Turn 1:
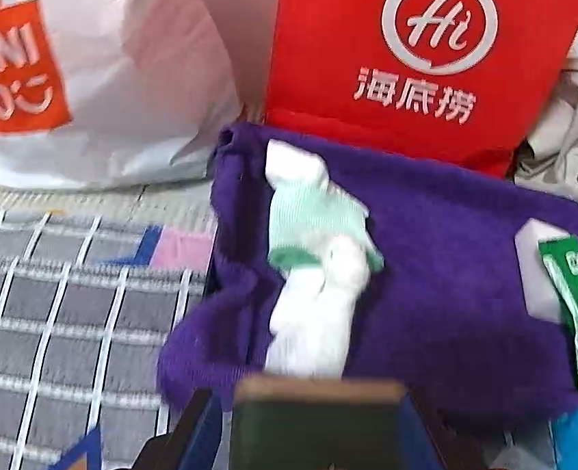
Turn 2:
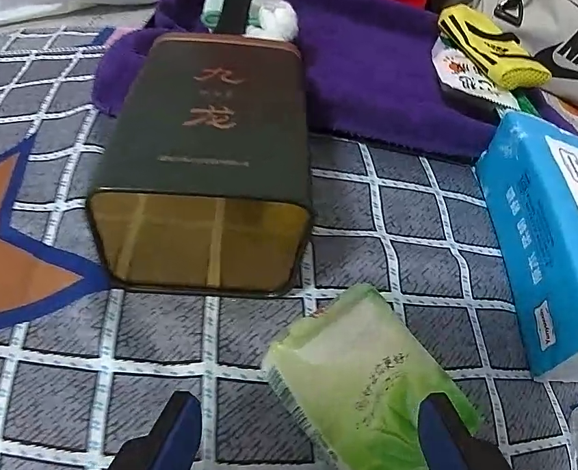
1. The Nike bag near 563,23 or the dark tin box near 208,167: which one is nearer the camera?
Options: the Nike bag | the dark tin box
the dark tin box
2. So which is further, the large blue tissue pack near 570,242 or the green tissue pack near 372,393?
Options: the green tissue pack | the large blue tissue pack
the large blue tissue pack
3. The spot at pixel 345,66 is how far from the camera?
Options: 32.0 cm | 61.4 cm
32.0 cm
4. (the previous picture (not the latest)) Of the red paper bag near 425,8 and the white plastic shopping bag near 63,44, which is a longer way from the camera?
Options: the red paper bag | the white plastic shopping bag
the red paper bag
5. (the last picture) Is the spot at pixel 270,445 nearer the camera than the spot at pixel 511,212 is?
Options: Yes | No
Yes
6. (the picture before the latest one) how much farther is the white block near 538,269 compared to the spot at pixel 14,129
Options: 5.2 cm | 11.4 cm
5.2 cm
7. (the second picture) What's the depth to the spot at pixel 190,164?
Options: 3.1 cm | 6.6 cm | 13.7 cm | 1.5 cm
13.7 cm
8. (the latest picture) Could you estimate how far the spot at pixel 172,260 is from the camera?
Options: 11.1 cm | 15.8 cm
15.8 cm
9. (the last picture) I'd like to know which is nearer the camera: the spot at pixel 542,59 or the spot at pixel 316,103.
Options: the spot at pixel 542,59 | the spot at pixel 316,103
the spot at pixel 316,103
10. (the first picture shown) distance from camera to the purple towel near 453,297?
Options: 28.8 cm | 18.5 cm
28.8 cm
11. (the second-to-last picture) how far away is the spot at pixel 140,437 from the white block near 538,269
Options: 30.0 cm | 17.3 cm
30.0 cm
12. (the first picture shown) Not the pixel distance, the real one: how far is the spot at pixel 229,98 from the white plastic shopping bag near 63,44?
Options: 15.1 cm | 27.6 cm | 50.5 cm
15.1 cm
